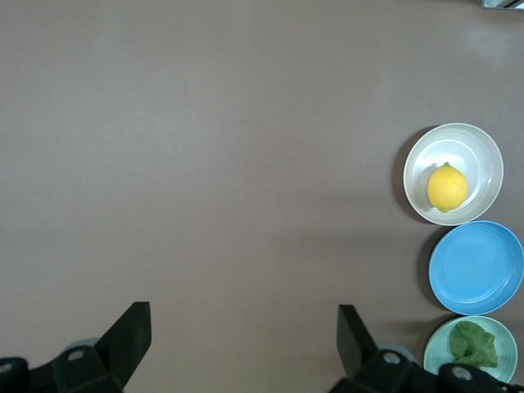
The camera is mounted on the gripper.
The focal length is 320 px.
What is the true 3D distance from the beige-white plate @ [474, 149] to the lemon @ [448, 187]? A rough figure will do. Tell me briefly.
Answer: Roughly 117 mm.
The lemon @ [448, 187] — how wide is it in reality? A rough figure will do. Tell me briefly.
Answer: Looks like 74 mm.
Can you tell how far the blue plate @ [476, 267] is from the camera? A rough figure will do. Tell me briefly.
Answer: It's 649 mm away.
